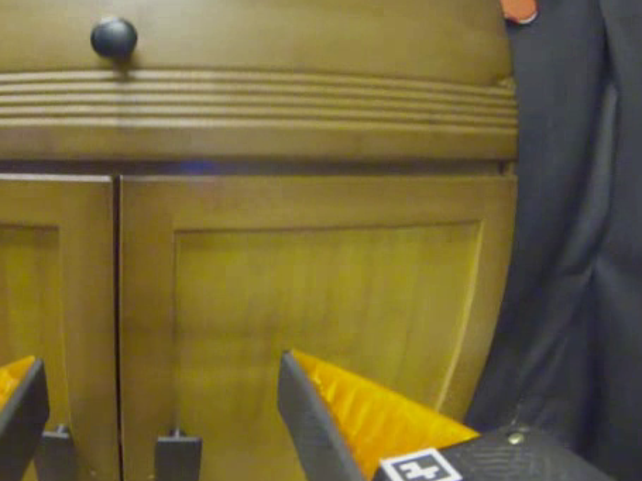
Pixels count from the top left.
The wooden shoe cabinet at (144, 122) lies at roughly 0.212 m from the camera.
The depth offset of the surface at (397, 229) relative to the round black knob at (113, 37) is 0.091 m.
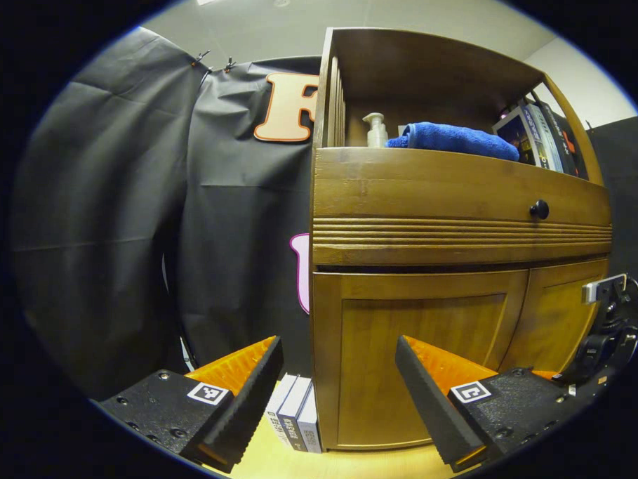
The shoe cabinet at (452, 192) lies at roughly 0.211 m from the camera.
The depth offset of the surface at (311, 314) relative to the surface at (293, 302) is -0.353 m.
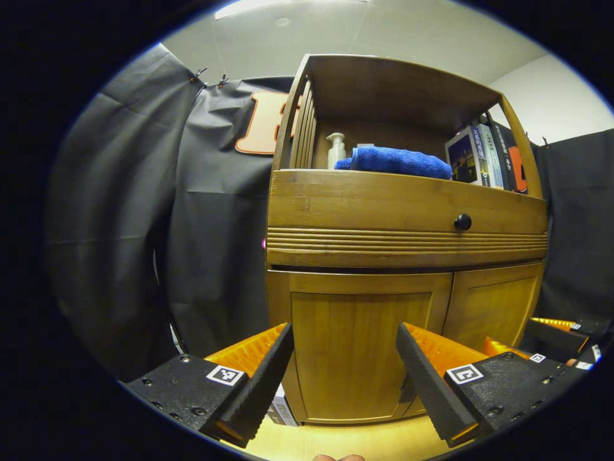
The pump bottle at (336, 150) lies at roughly 0.490 m from the camera.
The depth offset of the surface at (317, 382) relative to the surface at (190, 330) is -0.237 m.
